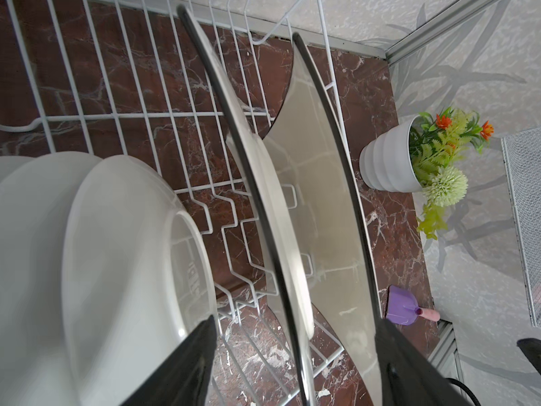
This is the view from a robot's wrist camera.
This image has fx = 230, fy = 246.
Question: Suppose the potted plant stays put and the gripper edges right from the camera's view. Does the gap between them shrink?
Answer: Yes

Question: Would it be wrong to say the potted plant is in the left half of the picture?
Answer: Yes

